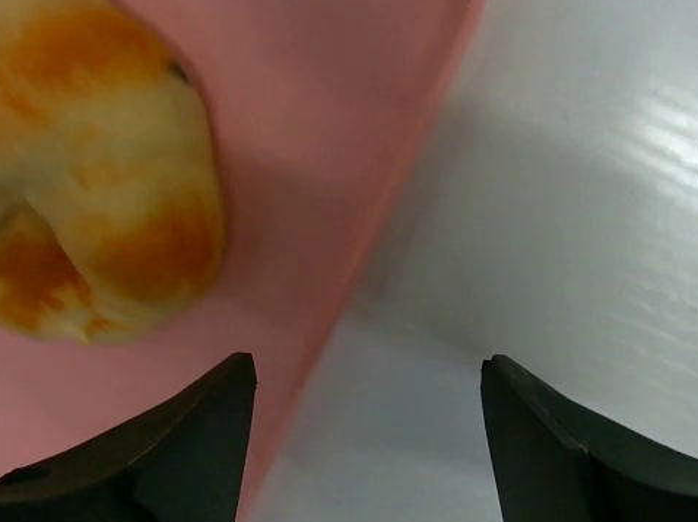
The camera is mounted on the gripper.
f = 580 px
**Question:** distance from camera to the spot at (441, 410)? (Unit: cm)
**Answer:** 16.4 cm

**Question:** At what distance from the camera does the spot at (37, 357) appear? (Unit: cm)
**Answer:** 20.9 cm

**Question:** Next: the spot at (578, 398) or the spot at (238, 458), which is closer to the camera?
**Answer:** the spot at (238, 458)

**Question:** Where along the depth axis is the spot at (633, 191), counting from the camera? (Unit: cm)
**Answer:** 13.3 cm

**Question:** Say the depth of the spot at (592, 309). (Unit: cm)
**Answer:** 14.3 cm

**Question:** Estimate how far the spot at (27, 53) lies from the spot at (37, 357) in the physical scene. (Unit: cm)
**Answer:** 11.5 cm

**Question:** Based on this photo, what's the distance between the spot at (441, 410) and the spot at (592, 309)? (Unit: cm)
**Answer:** 5.1 cm

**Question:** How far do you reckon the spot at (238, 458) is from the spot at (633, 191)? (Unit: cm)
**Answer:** 11.1 cm

